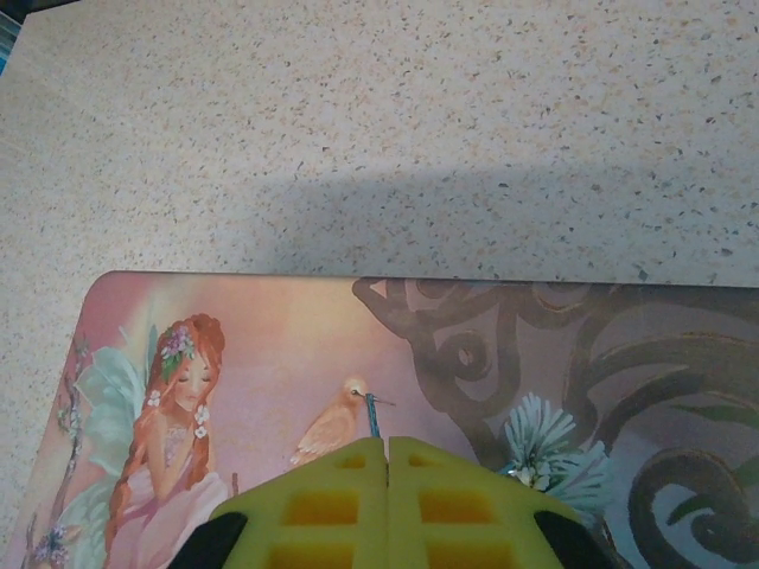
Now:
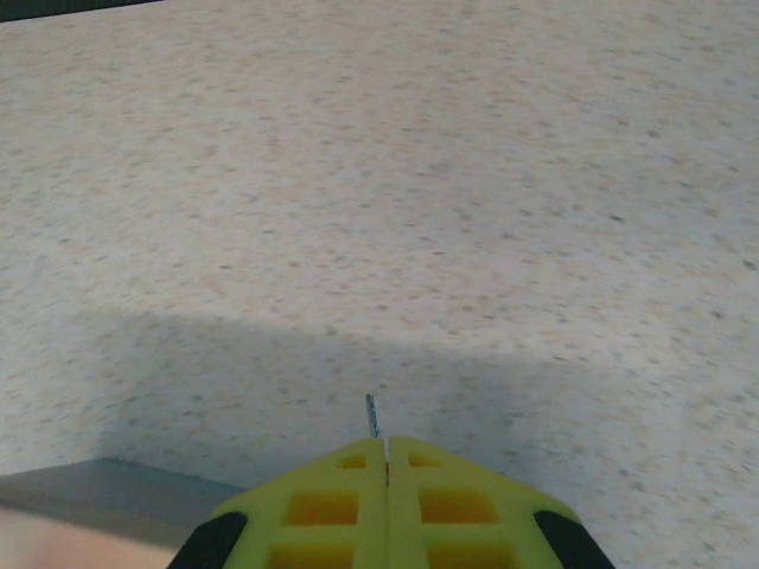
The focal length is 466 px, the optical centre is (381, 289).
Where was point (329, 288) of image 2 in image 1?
[644, 220]
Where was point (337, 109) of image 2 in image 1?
out of view
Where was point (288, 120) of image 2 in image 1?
[603, 17]
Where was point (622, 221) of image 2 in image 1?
out of view
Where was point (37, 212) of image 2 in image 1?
[302, 120]
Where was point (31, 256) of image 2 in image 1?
[291, 162]
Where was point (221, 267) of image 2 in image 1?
[498, 185]
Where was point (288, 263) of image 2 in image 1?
[588, 186]
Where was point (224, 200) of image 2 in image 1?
[509, 111]
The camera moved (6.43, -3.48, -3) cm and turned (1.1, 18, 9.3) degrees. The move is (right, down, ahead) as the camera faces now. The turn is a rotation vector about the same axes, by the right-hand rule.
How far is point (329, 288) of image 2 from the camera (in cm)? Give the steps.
Same point in image 1: (644, 220)
Lens distortion: small
With the camera's turn undone = (644, 220) rotated by (-1.1, -18, -9.3) degrees = (464, 210)
Disparity in x = 464 - 329 = 135 px
Pixels from centre = 464 - 381 = 83 px
Depth = (focal length · move right - pixels from centre · move ahead) / disparity = (466 · 6.43 - 83 · (-3)) / 135 = (2996.38 - (-249)) / 135 = 3245.38 / 135 = 24.0 cm
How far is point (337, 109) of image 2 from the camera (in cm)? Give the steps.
Same point in image 1: out of view, so can't triangulate
Estimated depth ≈ 25.9 cm
